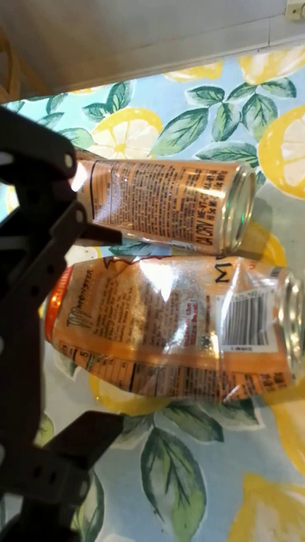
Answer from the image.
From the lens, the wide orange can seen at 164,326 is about 17 centimetres away.
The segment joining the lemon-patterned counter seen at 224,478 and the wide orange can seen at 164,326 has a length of 9 centimetres.
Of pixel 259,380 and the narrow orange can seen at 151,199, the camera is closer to pixel 259,380.
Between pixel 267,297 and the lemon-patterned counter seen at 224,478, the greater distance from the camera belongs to the lemon-patterned counter seen at 224,478.
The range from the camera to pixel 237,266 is 16 centimetres.
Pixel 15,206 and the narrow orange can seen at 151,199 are 17 centimetres apart.
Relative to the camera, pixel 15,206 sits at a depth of 29 centimetres.
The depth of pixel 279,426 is 17 centimetres.
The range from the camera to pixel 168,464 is 18 centimetres.
